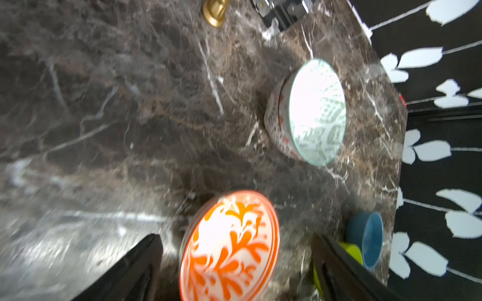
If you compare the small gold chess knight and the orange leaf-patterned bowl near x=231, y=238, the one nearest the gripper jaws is the orange leaf-patterned bowl.
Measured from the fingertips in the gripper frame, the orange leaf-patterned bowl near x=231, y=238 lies 0.006 m left, 0.095 m down and 0.070 m forward.
